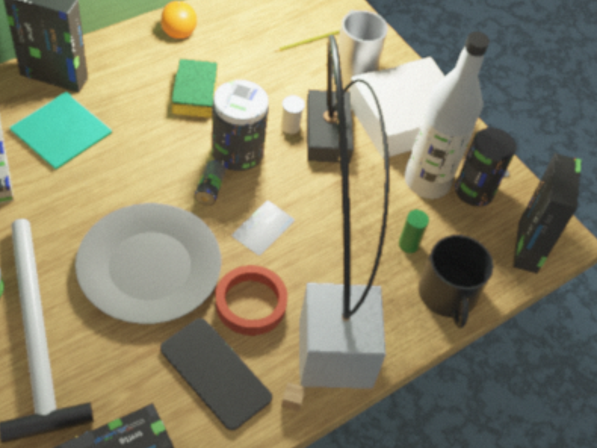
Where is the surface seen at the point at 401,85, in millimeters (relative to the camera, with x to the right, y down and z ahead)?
(169, -227, 1424)

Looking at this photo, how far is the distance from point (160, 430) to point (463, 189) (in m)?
0.61

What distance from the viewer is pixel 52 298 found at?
1199 millimetres

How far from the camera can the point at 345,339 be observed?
3.581 ft

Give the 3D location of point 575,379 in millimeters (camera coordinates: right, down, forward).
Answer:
(714, 400, 2216)

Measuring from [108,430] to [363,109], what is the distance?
668mm

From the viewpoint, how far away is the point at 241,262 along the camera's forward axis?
4.146 feet

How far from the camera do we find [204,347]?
117.1 centimetres

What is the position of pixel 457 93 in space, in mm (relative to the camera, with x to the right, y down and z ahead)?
(220, -181, 1199)

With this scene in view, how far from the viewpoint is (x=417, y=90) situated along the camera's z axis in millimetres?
1422

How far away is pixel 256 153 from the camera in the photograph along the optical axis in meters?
1.33

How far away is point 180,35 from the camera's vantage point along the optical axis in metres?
1.49

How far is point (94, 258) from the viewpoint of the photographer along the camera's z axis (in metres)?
1.23

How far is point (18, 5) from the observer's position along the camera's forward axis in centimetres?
129.9

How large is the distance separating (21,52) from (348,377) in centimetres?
72.5
